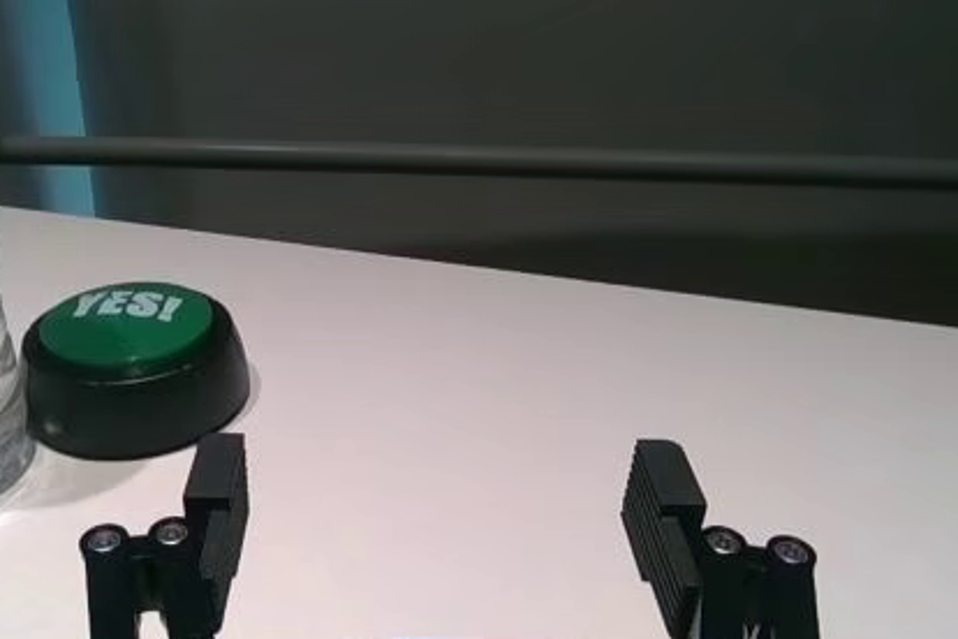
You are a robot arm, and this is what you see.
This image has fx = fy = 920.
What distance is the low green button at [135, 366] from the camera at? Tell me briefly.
31.5 centimetres, roughly.
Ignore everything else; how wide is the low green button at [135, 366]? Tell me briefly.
7.8 centimetres, roughly.
